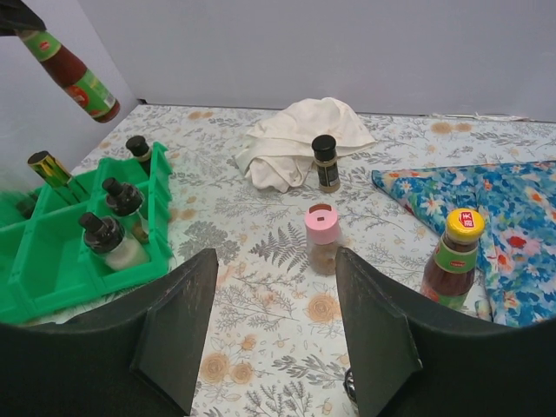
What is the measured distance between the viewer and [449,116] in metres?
0.706

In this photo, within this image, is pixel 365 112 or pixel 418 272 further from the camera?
pixel 365 112

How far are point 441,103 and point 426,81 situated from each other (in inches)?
2.47

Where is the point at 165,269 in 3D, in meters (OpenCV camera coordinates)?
(-0.186, 0.094, 0.561)

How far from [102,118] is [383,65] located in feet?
1.800

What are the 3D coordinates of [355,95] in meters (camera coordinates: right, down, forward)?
(0.177, -0.266, 0.777)

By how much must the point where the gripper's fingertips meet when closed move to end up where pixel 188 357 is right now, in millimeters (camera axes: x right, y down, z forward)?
(-26, 25, -46)

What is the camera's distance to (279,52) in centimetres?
76.7

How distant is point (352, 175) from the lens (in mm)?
651

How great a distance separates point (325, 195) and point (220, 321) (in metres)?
0.289

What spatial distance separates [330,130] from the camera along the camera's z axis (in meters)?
0.689

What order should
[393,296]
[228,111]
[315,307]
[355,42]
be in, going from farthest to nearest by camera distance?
[228,111] → [355,42] → [315,307] → [393,296]

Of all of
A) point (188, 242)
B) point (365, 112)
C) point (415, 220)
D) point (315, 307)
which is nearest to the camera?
point (315, 307)

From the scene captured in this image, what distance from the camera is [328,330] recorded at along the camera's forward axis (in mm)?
471

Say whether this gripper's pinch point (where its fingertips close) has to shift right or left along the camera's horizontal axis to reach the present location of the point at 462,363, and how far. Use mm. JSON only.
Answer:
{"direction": "right", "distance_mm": 29}

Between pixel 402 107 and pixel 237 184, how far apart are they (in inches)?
15.93

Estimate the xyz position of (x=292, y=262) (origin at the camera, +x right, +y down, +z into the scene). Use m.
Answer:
(0.023, 0.082, 0.554)

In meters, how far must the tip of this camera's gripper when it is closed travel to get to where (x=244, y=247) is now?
0.451

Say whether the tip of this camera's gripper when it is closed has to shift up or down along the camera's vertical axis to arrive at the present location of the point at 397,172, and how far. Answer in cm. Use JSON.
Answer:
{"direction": "up", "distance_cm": 9.1}

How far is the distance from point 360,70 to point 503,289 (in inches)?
20.19

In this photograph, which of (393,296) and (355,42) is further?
(355,42)

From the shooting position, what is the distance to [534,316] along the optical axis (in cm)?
39.1

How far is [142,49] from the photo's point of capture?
2.965 ft

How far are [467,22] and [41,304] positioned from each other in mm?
871

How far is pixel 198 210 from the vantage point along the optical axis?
677 millimetres

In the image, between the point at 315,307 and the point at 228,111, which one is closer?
the point at 315,307

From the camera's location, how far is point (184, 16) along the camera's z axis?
786 millimetres
